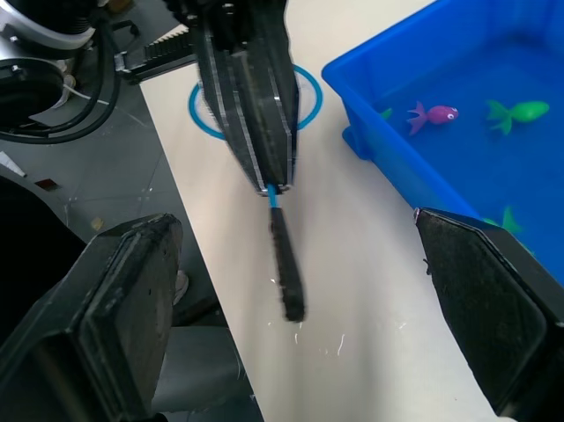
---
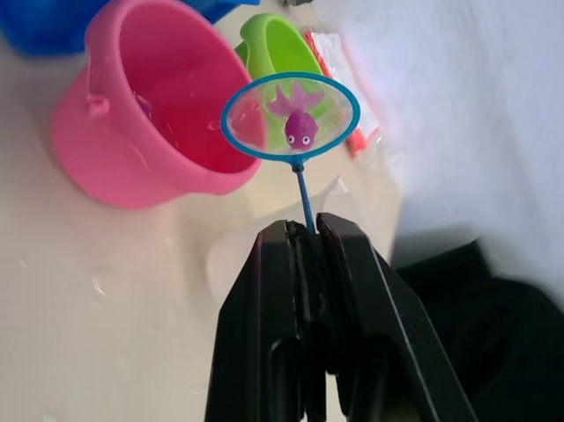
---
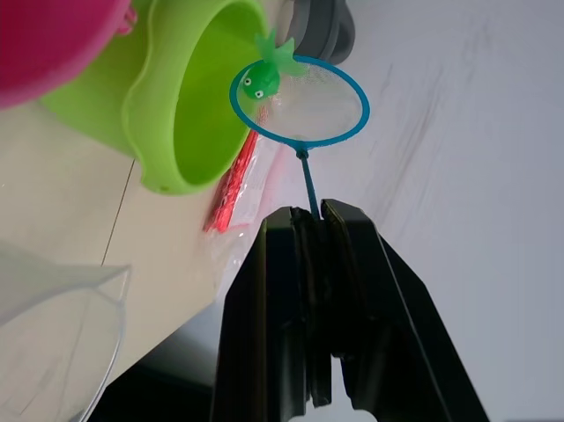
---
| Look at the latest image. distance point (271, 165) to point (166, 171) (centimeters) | 42.7 |
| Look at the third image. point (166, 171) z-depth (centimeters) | 18.1 |
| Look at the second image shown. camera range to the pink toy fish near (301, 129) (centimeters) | 18.5 |
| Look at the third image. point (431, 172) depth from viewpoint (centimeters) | 65.6 |
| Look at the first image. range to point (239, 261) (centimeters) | 30.7 |
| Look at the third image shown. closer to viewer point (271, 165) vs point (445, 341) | point (445, 341) |
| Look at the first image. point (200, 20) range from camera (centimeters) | 12.8 |
